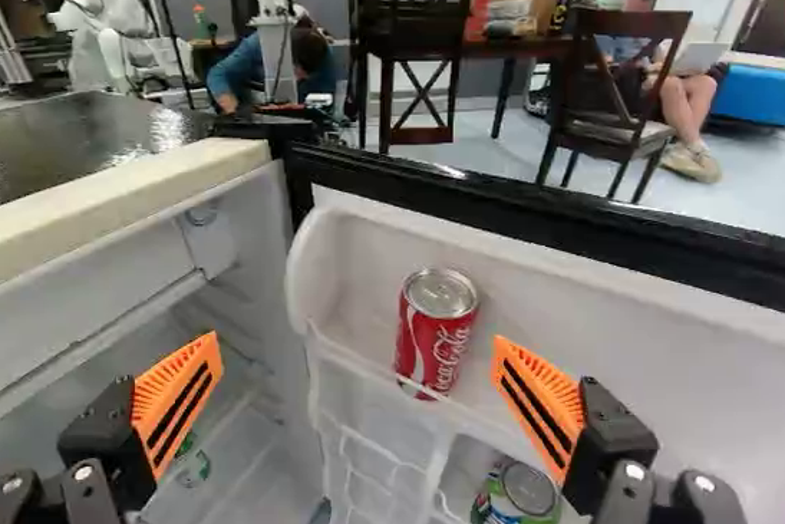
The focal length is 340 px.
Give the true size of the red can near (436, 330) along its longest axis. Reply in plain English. Estimated 4 inches.
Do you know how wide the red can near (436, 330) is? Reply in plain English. I'd put it at 2 inches.
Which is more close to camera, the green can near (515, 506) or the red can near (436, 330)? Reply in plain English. The red can is nearer.
